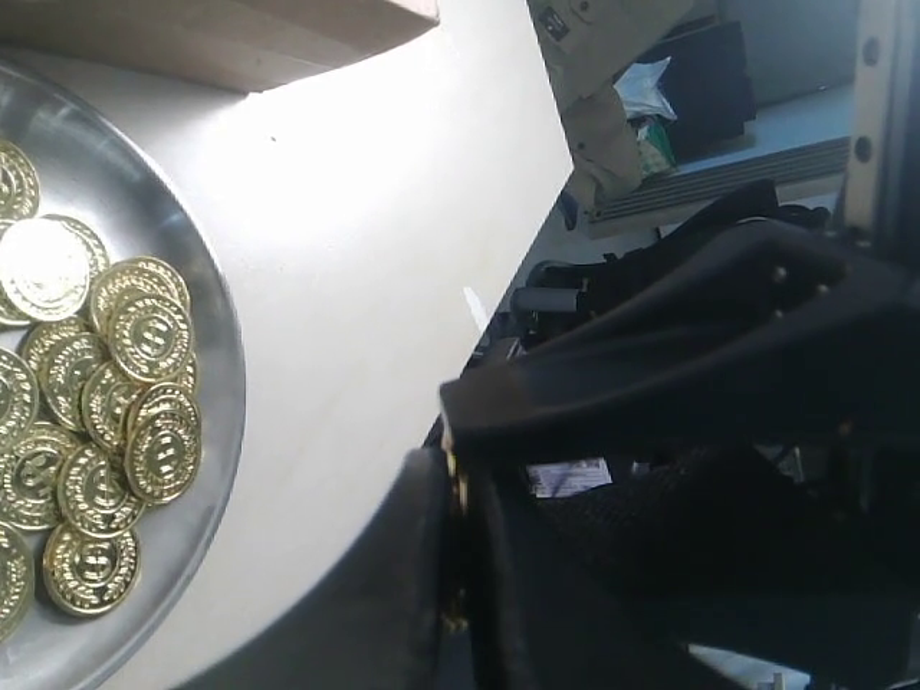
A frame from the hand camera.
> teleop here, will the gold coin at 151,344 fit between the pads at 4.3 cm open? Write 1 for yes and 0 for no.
1
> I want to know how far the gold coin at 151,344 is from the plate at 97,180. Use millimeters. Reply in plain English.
The Euclidean distance from the gold coin at 151,344 to the plate at 97,180 measures 63 mm.
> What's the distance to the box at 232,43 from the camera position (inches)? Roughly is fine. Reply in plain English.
In camera coordinates, the box at 232,43 has a depth of 11 in.
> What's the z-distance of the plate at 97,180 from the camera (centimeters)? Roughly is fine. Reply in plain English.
In this image, the depth of the plate at 97,180 is roughly 26 cm.
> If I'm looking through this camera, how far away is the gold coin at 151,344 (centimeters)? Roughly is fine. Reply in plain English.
The estimated depth of the gold coin at 151,344 from the camera is 27 cm.
